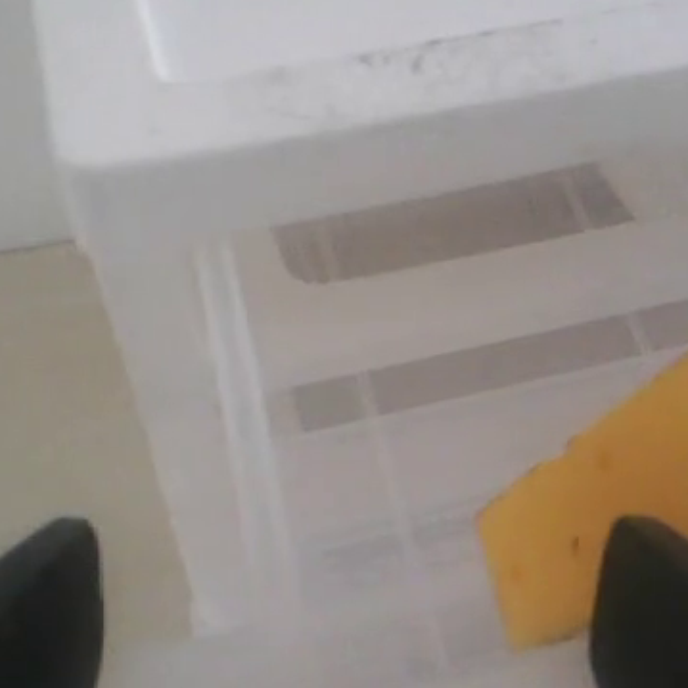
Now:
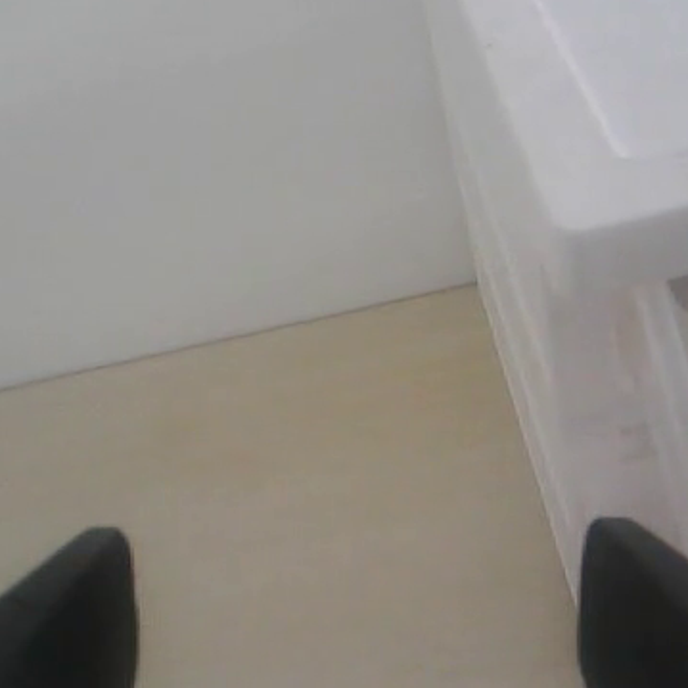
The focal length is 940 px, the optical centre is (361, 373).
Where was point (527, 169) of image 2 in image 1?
[47, 84]
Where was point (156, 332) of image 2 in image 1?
out of view
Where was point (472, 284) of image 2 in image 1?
hidden
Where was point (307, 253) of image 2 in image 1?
out of view
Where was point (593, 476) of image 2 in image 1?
[179, 462]
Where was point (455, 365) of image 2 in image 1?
[99, 322]
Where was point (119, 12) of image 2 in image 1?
out of view
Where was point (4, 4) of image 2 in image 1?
out of view
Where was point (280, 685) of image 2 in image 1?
out of view
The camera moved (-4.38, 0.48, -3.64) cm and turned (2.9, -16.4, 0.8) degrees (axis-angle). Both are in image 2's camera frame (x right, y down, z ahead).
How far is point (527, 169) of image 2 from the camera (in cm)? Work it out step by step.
Same point in image 1: (47, 84)
Lens distortion: small
With the camera's turn undone = (47, 84) rotated by (-2.9, 16.4, -0.8) degrees = (326, 151)
Shift in x = 326 - 527 = -201 px
Pixels from centre = 326 - 361 = -35 px
Depth = (focal length * move right - pixels from centre * move ahead) / shift = (940 * (-4.38) - (-35) * (-3.64)) / (-201) = (-4117.2 - 127.4) / (-201) = -4244.6 / (-201) = 21.1 cm
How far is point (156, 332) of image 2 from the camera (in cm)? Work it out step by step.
Same point in image 1: out of view, so can't triangulate
Estimated depth ≈ 55.5 cm
